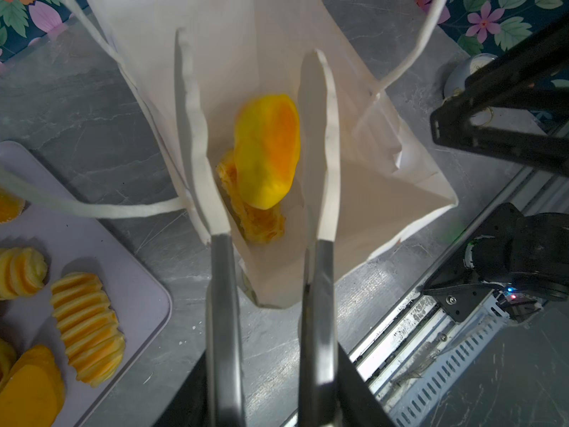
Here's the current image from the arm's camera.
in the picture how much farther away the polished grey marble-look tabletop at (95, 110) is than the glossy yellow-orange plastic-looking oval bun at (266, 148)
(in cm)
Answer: 23.4
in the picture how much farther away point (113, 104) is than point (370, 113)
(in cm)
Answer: 24.7
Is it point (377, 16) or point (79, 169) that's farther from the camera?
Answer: point (377, 16)
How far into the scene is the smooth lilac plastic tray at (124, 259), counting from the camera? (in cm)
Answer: 35.4
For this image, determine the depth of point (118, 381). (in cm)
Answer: 33.0
